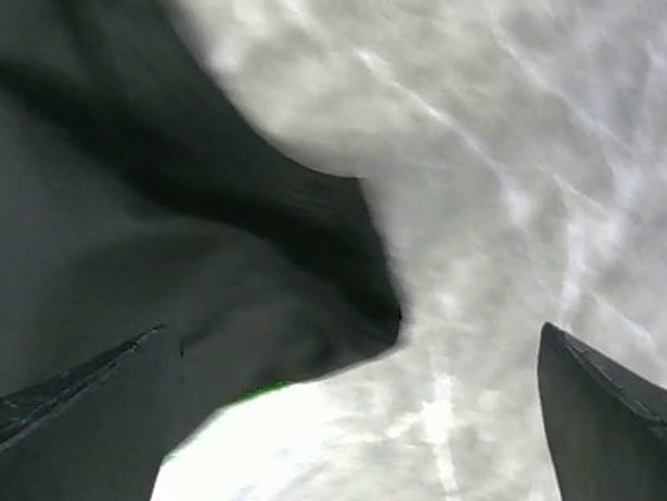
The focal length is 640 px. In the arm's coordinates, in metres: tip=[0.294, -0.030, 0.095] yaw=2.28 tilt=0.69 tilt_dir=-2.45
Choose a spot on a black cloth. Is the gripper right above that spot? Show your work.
Black cloth: at (63, 194)
Where the gripper would land: (363, 273)
Gap right in the picture ≈ -0.104 m
Gap up in the picture ≈ 0.029 m
Picture right, in the arm's axes = (cos(yaw), sin(yaw)) = (cos(2.28), sin(2.28)) = (-0.651, 0.759)
Picture up, in the arm's axes = (-sin(yaw), cos(yaw)) = (-0.759, -0.651)
Move = gap right × picture right + gap up × picture up = -0.104 × (-0.651, 0.759) + 0.029 × (-0.759, -0.651) = (0.046, -0.098) m
Goal = tip + move = (0.294, -0.030) + (0.046, -0.098) = (0.340, -0.128) m
Distance to move = √(0.046² + (-0.098)²) = 0.108 m
Lined up (within 0.02 m)? 0.108 ≥ 0.02, so no
